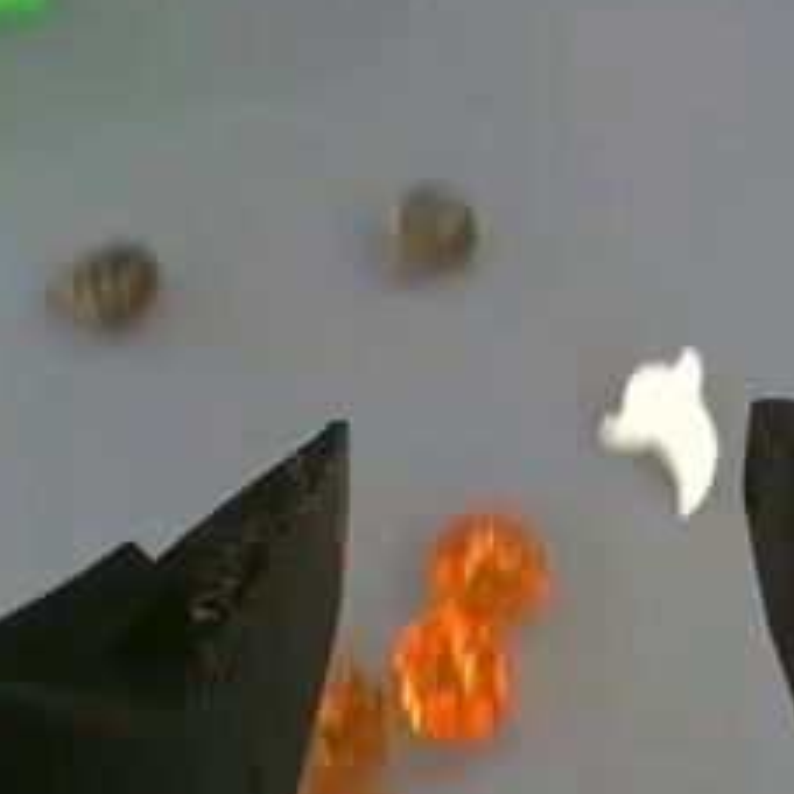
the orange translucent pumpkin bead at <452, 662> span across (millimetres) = 22
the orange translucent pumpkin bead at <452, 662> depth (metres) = 0.225
